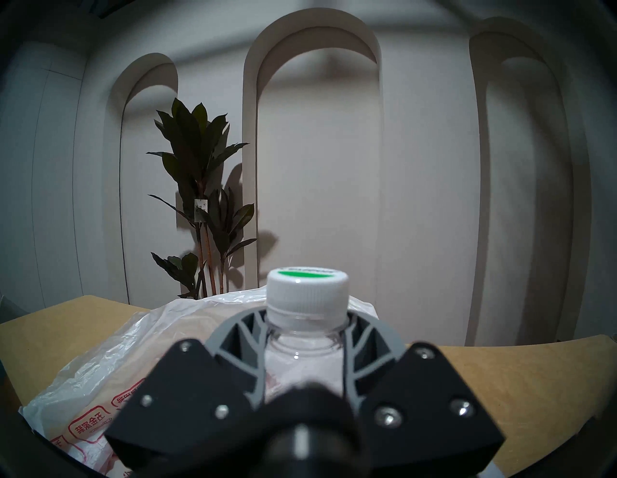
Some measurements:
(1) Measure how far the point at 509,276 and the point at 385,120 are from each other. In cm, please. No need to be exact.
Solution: Close to 119cm.
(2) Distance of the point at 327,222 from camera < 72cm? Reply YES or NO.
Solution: NO
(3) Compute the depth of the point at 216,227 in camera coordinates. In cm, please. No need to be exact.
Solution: I'd say 128cm.
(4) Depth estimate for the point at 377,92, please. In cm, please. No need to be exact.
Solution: Close to 133cm.
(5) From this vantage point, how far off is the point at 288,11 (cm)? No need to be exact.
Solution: Close to 120cm.
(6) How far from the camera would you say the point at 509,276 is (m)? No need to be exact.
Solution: Somewhere near 1.26m.
